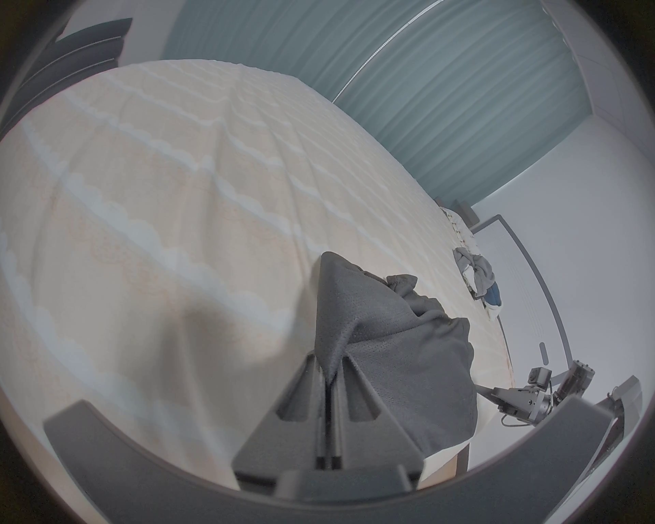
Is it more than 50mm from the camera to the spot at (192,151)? Yes.
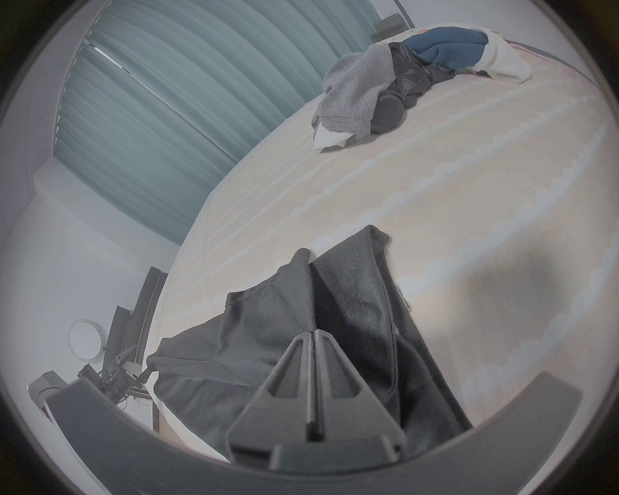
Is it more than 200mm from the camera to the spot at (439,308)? No.
